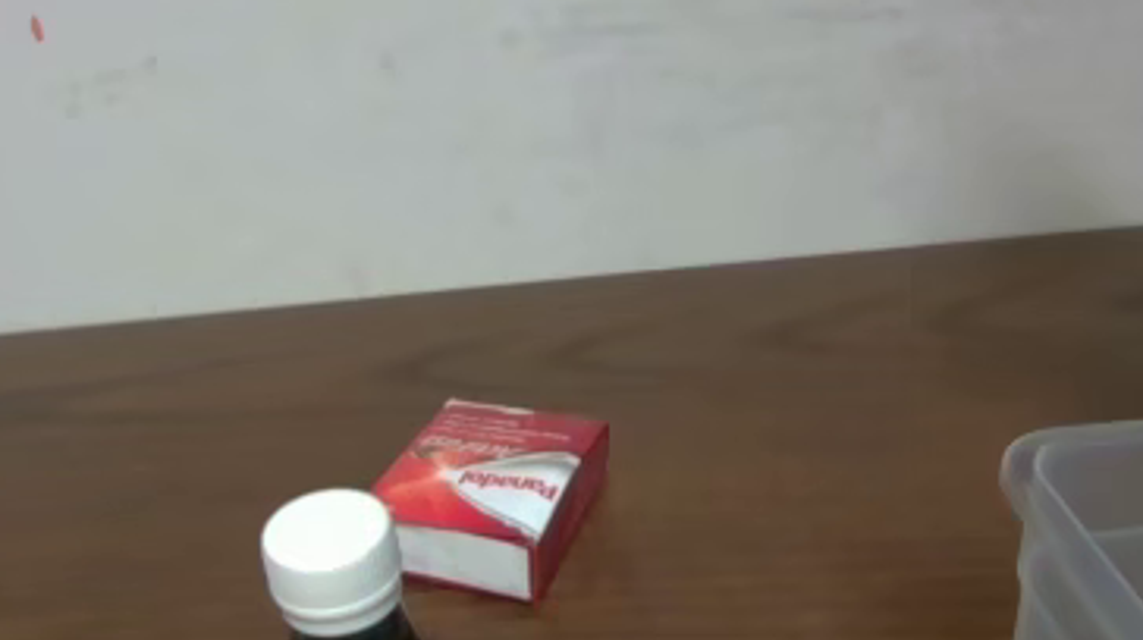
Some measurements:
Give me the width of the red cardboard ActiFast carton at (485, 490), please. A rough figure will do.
About 3 inches.

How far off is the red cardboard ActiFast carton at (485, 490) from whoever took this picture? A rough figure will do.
About 15 inches.

